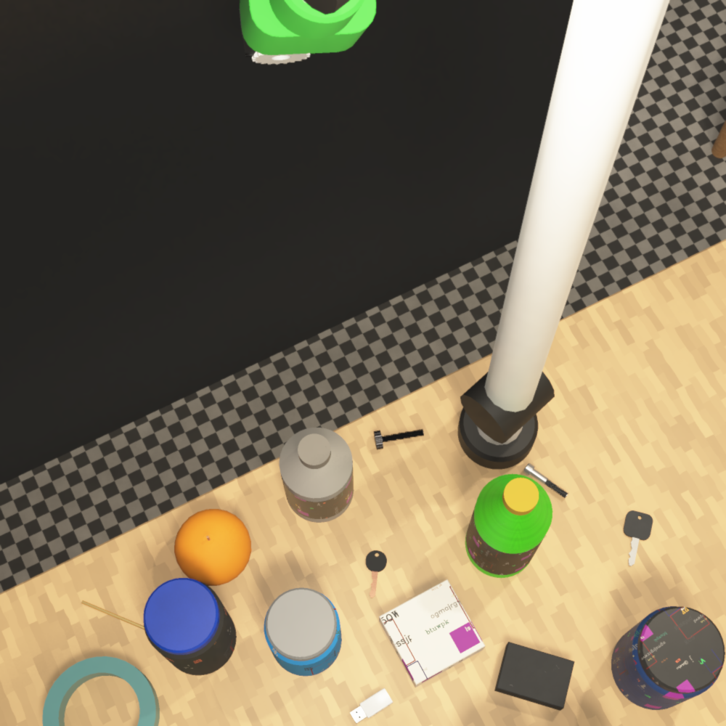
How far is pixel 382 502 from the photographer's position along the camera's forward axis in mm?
1288

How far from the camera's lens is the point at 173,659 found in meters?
1.123

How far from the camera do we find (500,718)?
1.214 metres

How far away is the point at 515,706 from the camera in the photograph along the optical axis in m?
1.218

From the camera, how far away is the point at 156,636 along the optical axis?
3.612ft

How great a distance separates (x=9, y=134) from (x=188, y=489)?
859mm

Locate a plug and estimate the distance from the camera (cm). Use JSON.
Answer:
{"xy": [372, 706], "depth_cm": 121.0}

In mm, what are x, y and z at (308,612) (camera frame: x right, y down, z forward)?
(-49, 224, 1143)

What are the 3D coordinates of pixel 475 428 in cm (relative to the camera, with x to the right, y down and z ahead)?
(11.3, 6.6, 127.9)

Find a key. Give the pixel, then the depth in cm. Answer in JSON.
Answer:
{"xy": [637, 531], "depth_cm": 127.4}

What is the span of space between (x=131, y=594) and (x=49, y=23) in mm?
546

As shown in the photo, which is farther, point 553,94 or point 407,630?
point 407,630

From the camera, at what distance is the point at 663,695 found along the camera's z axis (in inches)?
43.88

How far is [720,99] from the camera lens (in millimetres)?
2208

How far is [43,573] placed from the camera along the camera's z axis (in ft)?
4.147

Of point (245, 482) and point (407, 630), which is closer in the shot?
point (407, 630)

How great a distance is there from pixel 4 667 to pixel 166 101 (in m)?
0.582

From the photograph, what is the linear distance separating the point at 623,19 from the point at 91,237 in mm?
942

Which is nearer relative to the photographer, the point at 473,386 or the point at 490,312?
the point at 473,386
